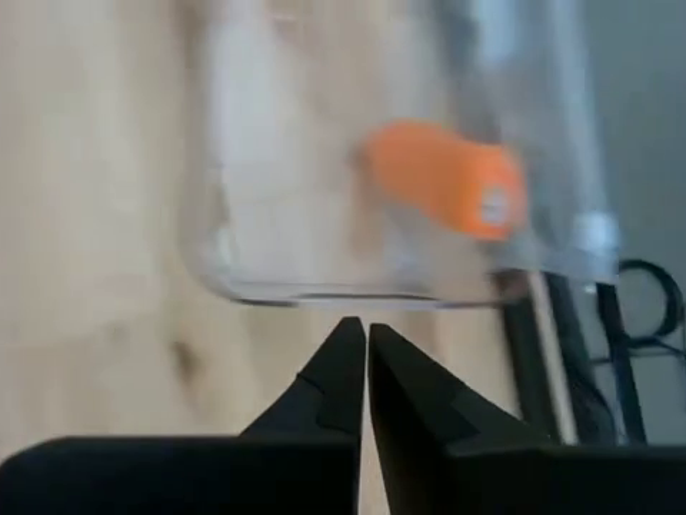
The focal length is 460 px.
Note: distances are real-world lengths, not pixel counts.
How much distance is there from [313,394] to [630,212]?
1.749 metres

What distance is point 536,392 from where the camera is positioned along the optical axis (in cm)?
33.8

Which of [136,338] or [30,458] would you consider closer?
[30,458]

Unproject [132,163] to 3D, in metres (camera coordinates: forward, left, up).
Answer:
(0.278, 0.129, 0.057)

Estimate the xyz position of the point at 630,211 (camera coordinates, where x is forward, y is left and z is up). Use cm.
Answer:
(153.5, -93.5, 15.1)

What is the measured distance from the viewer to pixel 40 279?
0.855ft

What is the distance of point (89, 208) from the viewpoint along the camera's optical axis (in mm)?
270

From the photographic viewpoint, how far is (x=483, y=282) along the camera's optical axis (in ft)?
1.120

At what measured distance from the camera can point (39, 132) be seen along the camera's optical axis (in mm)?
265

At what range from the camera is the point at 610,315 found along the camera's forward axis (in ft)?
4.881

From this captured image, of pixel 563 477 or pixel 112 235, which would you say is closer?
pixel 563 477

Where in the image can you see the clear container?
(292, 292)

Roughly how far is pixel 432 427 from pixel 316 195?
10.12 inches

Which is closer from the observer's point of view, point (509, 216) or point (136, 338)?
point (509, 216)

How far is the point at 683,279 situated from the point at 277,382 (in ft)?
5.711

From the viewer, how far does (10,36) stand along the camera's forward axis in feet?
0.863

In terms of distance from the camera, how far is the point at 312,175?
31.0cm

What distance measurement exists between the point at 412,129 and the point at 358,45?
87mm
